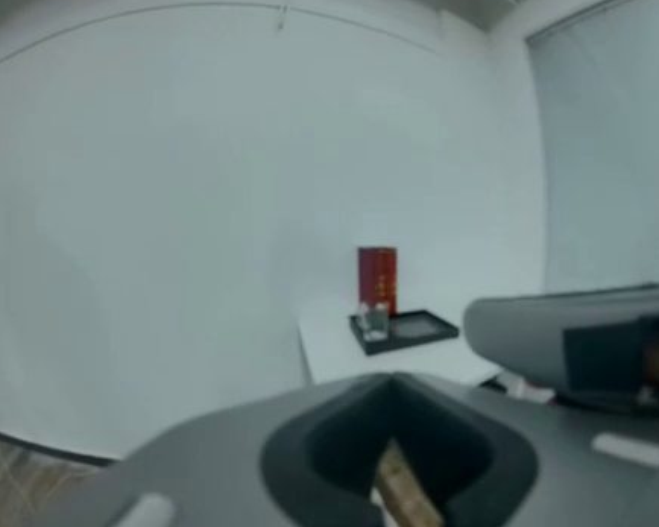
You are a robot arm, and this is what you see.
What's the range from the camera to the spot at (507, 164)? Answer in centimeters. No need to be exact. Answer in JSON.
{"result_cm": 101}

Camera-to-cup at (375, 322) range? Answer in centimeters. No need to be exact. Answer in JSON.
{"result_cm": 62}

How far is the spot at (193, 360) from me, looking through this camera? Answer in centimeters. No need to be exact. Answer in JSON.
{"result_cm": 83}

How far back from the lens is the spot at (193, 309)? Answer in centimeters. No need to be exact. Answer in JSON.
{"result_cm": 81}

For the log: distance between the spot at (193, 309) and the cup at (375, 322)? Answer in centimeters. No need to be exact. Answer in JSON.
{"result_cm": 66}

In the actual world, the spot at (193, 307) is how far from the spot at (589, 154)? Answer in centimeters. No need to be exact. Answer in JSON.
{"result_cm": 178}

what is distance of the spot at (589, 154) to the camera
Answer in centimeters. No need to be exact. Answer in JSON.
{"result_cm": 54}

